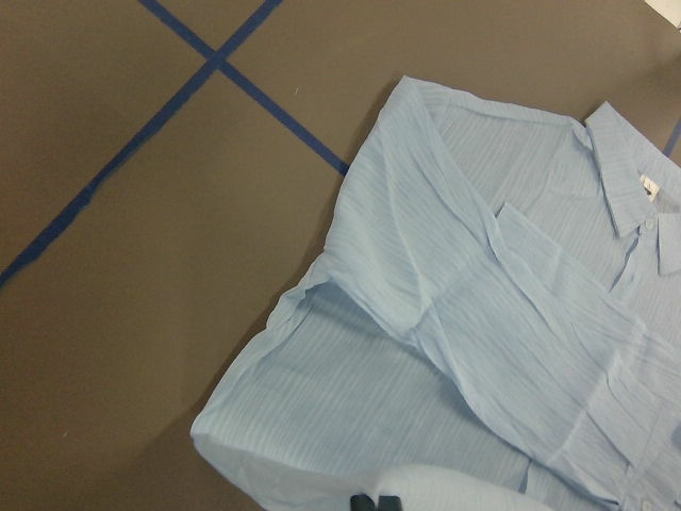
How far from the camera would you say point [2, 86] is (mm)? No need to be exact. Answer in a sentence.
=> The distance from the camera to point [2, 86] is 334 millimeters.
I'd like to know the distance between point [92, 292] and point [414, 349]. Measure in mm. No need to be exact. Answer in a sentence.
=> The distance separating point [92, 292] and point [414, 349] is roughly 244 millimeters.
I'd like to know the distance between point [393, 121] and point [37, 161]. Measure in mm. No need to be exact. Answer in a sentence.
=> Point [393, 121] and point [37, 161] are 272 millimeters apart.
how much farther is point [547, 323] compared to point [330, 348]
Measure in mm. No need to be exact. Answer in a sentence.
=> Compared with point [330, 348], point [547, 323] is farther from the lens by 68 millimeters.
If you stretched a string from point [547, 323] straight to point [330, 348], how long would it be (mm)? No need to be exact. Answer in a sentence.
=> Taking depth into account, point [547, 323] and point [330, 348] are 208 millimeters apart.
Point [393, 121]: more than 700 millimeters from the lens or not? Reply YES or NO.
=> NO.
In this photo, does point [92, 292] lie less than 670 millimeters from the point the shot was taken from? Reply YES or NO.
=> YES.
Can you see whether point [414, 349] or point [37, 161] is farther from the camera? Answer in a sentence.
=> Between point [414, 349] and point [37, 161], the greater distance from the camera belongs to point [414, 349].
